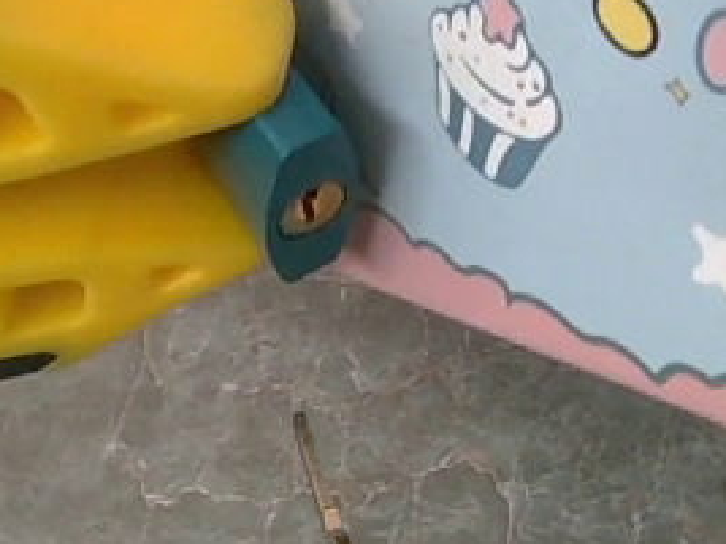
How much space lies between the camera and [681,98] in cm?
7.8

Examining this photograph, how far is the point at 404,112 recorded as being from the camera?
10.7cm

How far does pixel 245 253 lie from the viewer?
0.403ft

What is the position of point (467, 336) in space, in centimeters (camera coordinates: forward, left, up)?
(22.3, -2.2, -1.3)

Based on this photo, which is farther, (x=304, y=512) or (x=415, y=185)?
(x=304, y=512)

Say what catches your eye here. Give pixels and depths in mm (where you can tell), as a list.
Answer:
- key (339, 531)
- padlock (296, 190): 109 mm

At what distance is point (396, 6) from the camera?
10.0 cm

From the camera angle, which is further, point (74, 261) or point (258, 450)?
point (258, 450)

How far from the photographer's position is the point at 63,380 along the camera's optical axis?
30.4 cm

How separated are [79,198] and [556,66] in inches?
2.17

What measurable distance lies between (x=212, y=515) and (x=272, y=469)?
0.018 metres

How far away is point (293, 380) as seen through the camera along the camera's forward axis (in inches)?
9.76

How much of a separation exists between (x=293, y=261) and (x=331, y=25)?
2.6 cm

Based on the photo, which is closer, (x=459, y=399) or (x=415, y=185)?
(x=415, y=185)

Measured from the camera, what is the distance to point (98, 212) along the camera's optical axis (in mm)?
115

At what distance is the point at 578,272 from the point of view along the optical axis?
0.312 ft

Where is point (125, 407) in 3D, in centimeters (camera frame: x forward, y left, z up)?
(28.0, 6.2, -3.5)
